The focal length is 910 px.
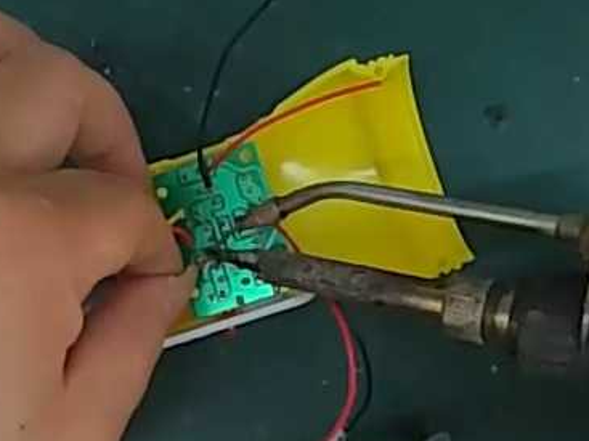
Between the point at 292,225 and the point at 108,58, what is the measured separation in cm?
6.5

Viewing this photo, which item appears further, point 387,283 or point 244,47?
point 244,47

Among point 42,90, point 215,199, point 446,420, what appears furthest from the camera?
point 446,420

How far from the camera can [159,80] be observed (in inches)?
9.20

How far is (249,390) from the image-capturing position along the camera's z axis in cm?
23.5

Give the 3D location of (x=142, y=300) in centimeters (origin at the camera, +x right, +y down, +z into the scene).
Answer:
(-3.1, 1.6, 18.2)

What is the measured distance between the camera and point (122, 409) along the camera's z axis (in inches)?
6.51

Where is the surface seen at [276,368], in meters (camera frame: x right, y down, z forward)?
(-0.005, 0.038, 0.235)

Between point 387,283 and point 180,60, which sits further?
point 180,60

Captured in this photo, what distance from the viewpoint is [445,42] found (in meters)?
0.235

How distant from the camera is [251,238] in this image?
0.675 feet

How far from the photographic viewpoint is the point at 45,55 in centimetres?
16.9

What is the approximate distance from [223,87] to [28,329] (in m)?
0.115

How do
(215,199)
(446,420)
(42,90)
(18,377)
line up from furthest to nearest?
(446,420) > (215,199) > (42,90) > (18,377)

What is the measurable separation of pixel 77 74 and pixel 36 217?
45 millimetres

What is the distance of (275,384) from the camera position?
23.5cm

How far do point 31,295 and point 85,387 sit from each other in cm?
2.7

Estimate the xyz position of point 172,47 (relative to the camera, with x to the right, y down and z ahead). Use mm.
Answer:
(-32, -45, 235)

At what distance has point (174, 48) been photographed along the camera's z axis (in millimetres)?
235

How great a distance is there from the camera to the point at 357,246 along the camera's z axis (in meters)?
0.220

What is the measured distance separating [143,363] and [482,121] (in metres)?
0.111

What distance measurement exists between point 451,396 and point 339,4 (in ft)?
0.338

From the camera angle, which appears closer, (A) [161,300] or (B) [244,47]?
(A) [161,300]
